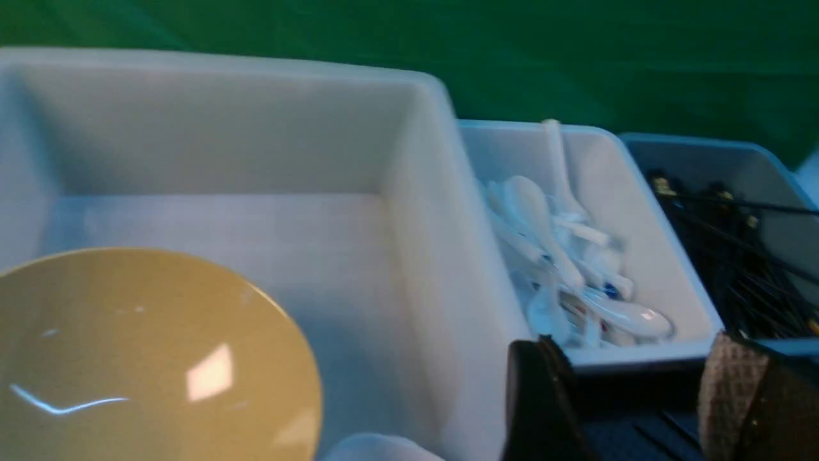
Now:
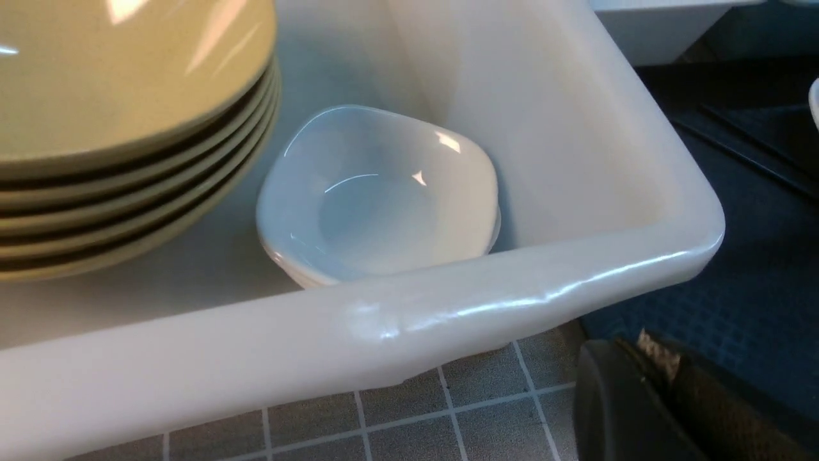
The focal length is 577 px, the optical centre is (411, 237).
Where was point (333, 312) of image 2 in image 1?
out of view
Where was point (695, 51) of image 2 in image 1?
hidden
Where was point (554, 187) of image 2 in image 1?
out of view
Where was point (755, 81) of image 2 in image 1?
hidden
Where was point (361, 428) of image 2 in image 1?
out of view
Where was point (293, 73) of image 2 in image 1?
[328, 361]
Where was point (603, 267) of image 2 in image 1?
out of view
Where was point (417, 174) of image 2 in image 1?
out of view
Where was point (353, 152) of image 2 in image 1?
out of view
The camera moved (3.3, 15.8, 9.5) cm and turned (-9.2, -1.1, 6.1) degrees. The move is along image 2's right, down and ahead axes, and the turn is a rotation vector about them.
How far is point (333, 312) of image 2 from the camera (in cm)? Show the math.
In image 1: out of view, so can't triangulate
Depth by eye ≈ 17.6 cm
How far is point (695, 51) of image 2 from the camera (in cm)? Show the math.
In image 1: hidden, so can't triangulate
Depth by eye ≈ 49.7 cm
